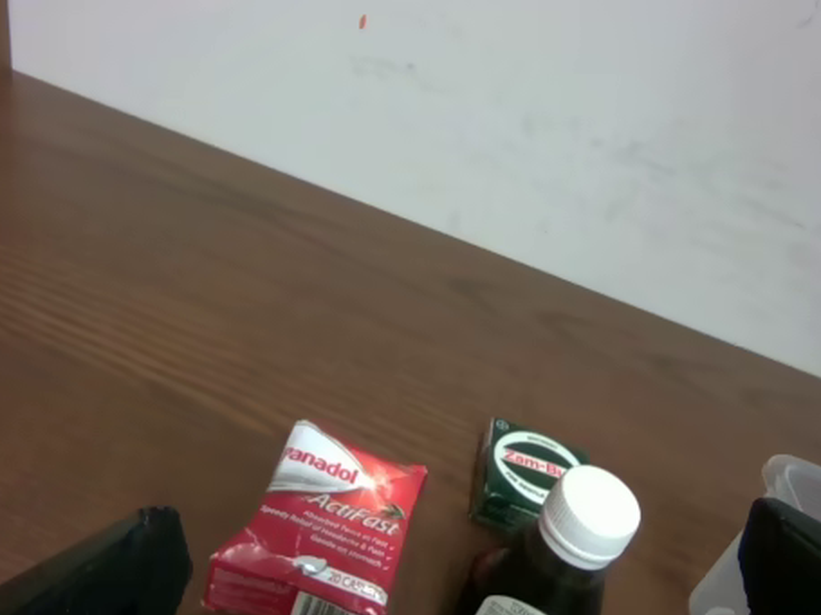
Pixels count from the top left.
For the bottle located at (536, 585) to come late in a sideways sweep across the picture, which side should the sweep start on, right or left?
Left

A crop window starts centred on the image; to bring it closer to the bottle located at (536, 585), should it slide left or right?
Right

